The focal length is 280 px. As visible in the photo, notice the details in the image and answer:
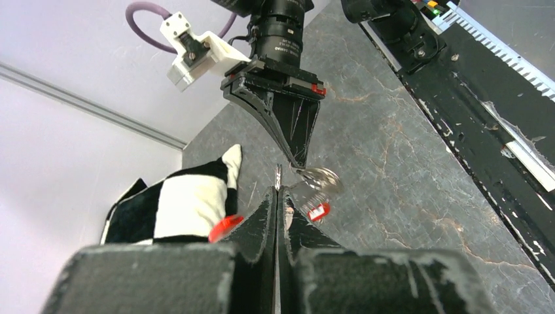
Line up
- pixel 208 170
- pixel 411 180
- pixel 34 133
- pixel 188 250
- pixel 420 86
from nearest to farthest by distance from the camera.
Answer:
1. pixel 188 250
2. pixel 411 180
3. pixel 420 86
4. pixel 208 170
5. pixel 34 133

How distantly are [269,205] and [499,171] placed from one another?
1.151ft

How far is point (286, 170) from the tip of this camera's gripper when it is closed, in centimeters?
45.4

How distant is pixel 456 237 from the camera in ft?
1.141

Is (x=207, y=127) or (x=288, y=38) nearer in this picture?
(x=288, y=38)

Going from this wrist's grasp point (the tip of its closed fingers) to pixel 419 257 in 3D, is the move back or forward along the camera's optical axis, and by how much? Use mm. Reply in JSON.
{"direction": "back", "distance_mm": 116}

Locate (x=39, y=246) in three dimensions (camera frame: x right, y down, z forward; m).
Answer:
(-0.522, 0.192, 0.604)

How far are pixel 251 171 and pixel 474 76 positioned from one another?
0.475m

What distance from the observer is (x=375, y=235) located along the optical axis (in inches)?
16.49

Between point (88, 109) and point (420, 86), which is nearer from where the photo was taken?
point (420, 86)

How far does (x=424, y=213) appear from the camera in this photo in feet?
1.256

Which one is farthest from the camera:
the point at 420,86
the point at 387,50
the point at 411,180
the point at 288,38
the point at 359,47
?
the point at 359,47

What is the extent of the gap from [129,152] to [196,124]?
0.779ft

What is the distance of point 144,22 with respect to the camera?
71.6 cm

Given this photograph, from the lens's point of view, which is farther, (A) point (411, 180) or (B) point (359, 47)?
(B) point (359, 47)

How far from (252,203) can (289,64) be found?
15.91 inches

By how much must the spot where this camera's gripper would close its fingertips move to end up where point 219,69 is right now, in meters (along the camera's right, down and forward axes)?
(-0.061, -0.108, 0.135)

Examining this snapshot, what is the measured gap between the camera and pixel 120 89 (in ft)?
2.780

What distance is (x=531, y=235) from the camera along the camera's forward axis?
30.1 centimetres

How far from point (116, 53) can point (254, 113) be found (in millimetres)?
656

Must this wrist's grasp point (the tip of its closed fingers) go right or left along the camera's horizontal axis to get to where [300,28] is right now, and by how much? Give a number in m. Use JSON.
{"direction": "right", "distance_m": 0.023}

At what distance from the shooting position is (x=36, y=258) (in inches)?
23.26

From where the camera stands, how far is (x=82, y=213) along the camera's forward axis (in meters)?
0.699

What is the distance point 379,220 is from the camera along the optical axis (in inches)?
16.65

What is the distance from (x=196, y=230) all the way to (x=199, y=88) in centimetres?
50.0

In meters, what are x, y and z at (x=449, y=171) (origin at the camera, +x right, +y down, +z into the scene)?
(0.226, 0.019, 0.380)

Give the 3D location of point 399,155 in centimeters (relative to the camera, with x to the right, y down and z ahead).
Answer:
(18.3, -0.4, 43.8)
